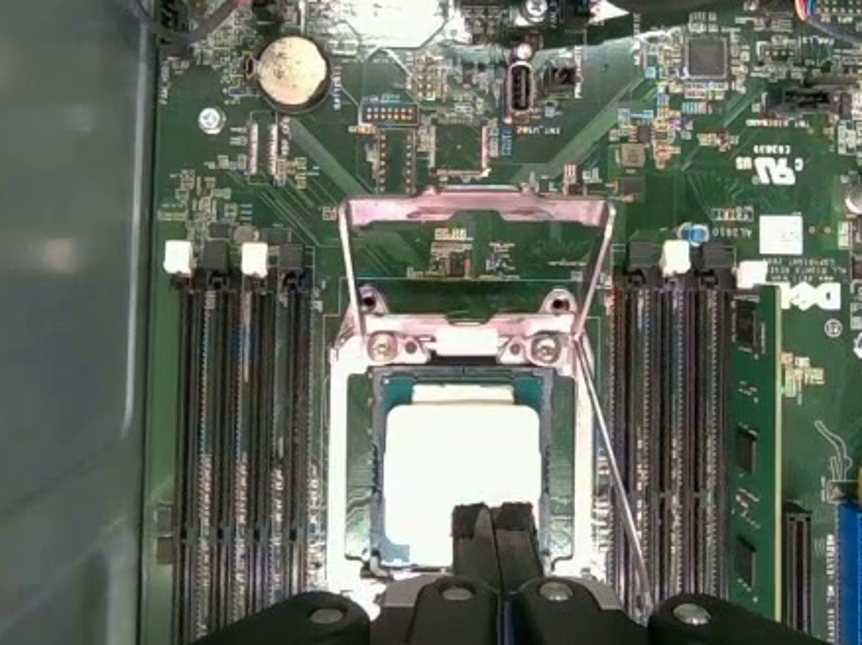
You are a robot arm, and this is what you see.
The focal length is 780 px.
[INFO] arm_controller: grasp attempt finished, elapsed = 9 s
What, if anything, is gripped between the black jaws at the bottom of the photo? Nothing visible
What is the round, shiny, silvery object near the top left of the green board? It is a coin cell battery.
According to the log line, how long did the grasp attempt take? The grasp attempt took 9 s.
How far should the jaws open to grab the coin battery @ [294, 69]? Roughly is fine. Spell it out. Twenty-two millimetres.
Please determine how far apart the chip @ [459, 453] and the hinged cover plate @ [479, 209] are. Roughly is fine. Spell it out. Seventy millimetres.
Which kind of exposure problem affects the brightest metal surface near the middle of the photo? It is overexposed, so the surface looks washed out to nearly plain white.
